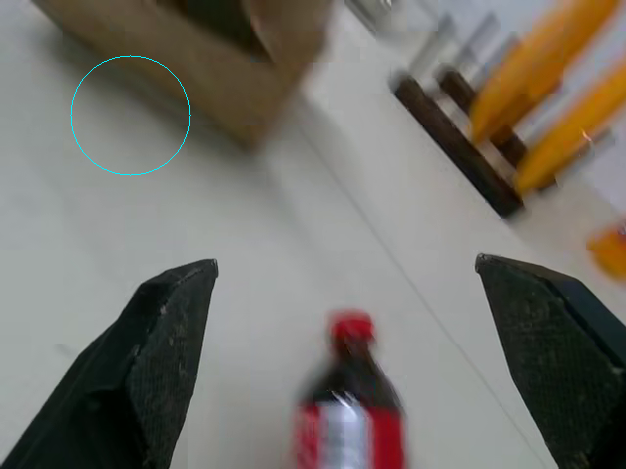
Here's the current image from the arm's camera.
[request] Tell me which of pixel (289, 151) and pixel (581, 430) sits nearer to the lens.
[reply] It looks like pixel (581, 430) is nearer.
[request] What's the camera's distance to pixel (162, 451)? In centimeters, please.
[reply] Roughly 7.0 centimeters.
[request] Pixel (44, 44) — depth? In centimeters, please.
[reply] About 26.2 centimeters from the camera.
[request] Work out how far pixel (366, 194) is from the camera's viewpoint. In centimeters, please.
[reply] Roughly 35.1 centimeters from the viewpoint.
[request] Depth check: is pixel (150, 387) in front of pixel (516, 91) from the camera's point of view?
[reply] yes
